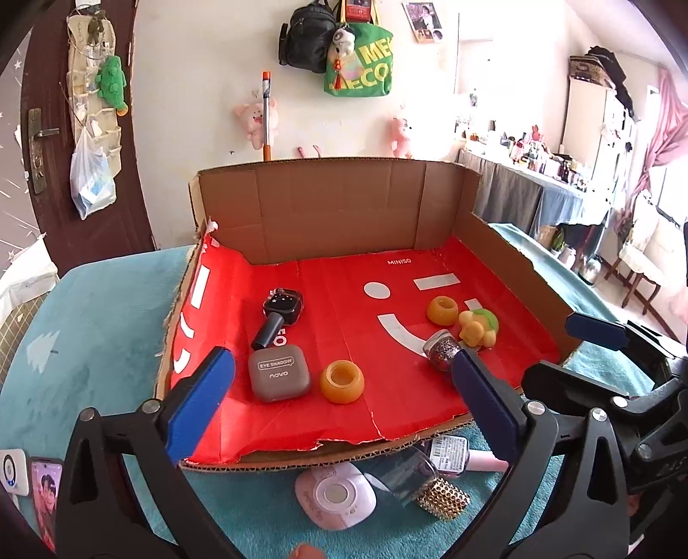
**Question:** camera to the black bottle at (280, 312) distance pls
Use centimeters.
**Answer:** about 25.4 centimeters

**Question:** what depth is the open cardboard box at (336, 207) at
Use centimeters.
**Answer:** about 32.4 centimeters

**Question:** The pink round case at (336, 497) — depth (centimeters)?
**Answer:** about 12.1 centimeters

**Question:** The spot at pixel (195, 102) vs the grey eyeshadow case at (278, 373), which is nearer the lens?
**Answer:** the grey eyeshadow case at (278, 373)

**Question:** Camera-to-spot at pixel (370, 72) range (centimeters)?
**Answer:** about 92.8 centimeters

